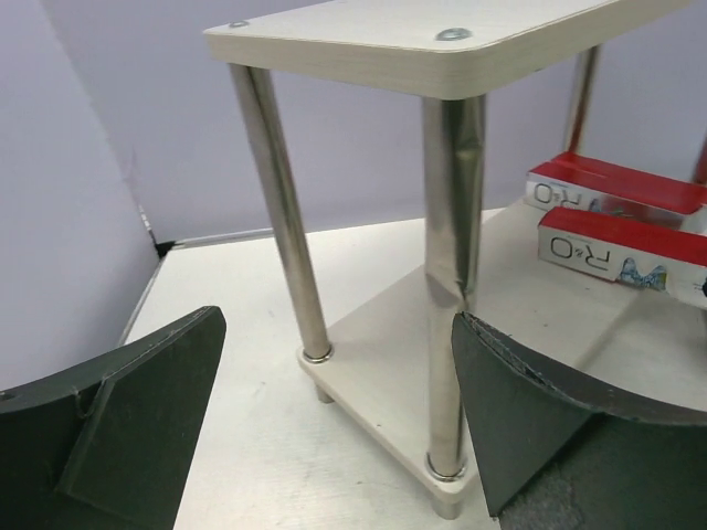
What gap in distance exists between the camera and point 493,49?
0.146 metres

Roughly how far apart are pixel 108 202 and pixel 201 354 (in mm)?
629

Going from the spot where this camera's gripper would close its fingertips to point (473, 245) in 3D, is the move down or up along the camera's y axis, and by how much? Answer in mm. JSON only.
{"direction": "up", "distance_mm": 28}

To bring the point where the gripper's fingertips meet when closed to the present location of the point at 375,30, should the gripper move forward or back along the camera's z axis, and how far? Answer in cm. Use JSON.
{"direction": "forward", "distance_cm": 3.7}

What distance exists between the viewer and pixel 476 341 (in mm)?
125

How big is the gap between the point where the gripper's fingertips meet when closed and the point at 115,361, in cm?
7.3

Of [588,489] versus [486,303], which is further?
[486,303]

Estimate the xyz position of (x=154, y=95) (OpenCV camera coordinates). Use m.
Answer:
(-0.290, -0.256, 0.632)

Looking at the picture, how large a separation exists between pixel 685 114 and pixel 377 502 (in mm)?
745

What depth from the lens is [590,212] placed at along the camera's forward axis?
1.586 feet

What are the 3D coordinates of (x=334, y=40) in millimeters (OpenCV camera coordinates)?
(-7, -94, 177)

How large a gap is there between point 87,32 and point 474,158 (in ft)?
2.079

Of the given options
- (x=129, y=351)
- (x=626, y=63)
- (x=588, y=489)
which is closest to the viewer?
(x=588, y=489)

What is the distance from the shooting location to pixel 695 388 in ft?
1.351

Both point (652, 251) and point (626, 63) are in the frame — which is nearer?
point (652, 251)

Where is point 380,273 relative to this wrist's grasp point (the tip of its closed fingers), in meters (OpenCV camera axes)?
(0.046, -0.012, 0.468)

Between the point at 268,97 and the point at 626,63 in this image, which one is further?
the point at 626,63

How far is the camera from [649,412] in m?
0.067

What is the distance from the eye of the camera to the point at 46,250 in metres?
0.510

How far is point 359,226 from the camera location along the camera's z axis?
2.380 ft

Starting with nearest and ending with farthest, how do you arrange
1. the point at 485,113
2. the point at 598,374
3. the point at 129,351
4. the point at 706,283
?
the point at 129,351 < the point at 485,113 < the point at 706,283 < the point at 598,374

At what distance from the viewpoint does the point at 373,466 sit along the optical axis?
39.1 cm

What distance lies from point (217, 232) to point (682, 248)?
67.0 cm

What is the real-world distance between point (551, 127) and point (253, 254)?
0.511m

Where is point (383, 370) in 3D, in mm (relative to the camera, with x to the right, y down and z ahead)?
(30, 91, 395)

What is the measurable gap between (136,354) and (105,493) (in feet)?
0.094

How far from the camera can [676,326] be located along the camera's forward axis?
474 millimetres
